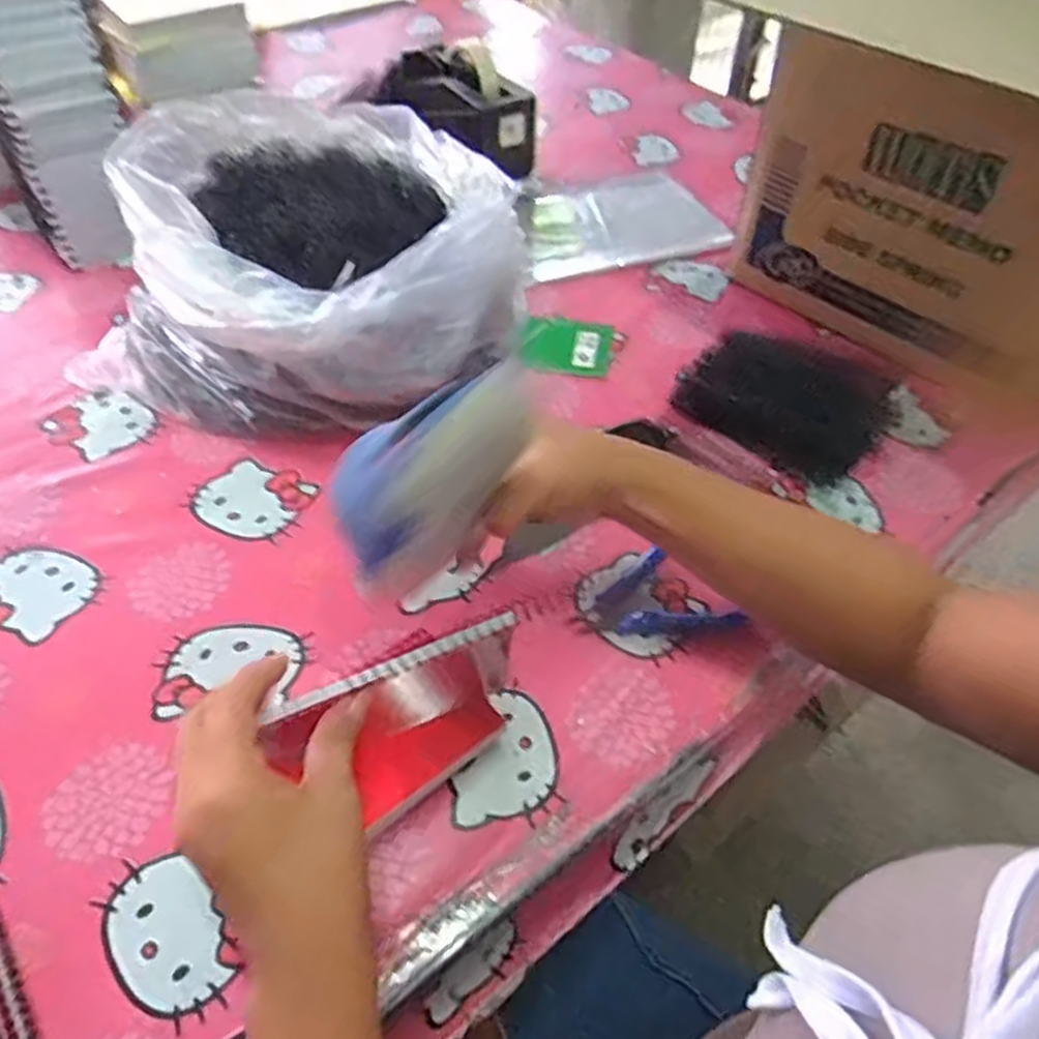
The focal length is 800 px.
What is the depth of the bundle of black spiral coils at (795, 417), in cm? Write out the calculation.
Edges: (683, 370), (878, 443)
Real size ~ 17.6 cm
Size in the image = sqrt((878 - 683)**2 + (443 - 370)**2) = 208 px
Depth = focal length * real size / size in the image = 800 * 17.6 / 208 = 67.7 cm
